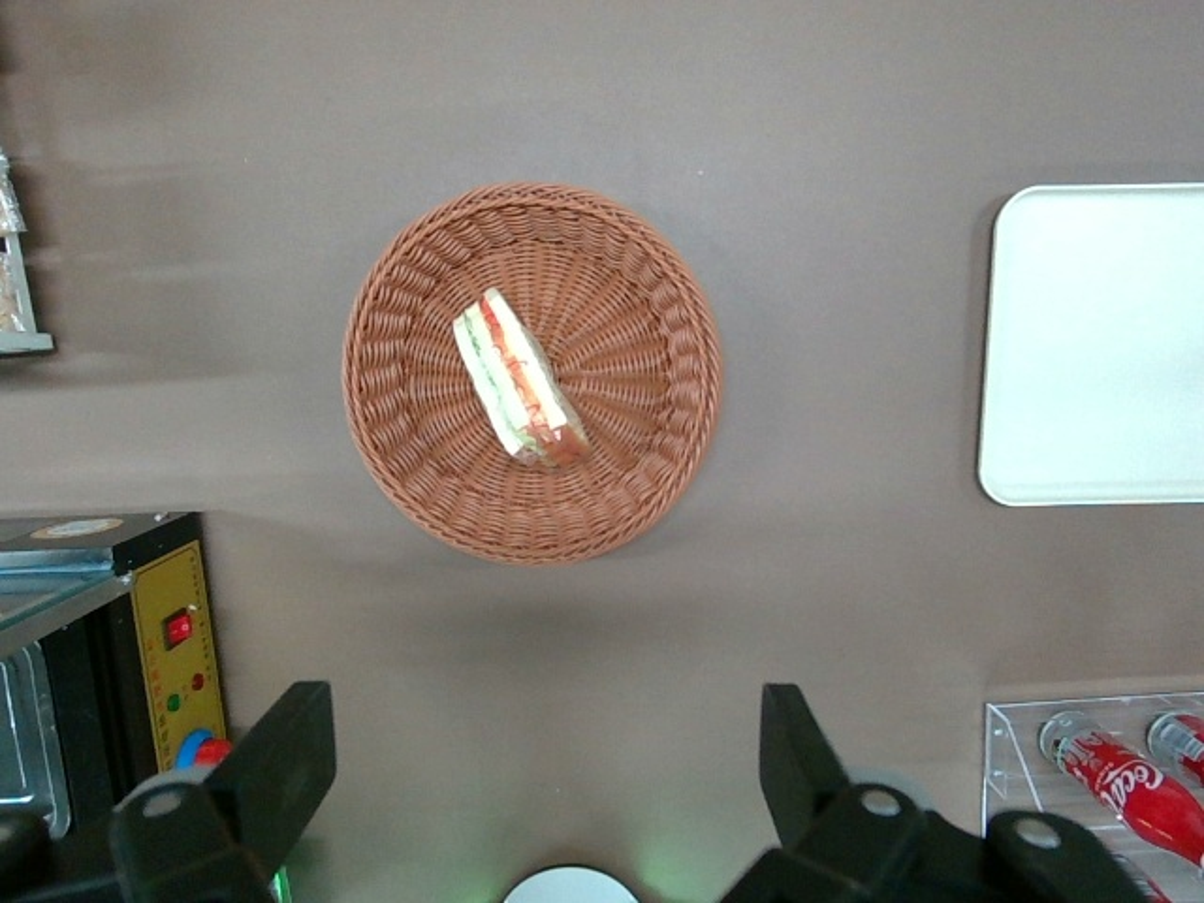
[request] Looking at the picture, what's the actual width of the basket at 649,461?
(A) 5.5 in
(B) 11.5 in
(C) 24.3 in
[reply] B
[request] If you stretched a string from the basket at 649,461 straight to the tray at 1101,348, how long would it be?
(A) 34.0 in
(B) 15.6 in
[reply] B
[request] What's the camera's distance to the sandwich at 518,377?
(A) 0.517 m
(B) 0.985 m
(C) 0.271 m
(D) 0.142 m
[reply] A
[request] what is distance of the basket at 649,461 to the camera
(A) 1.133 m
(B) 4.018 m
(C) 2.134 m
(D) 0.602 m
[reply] D
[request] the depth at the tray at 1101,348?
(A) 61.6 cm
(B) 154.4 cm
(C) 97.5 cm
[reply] A
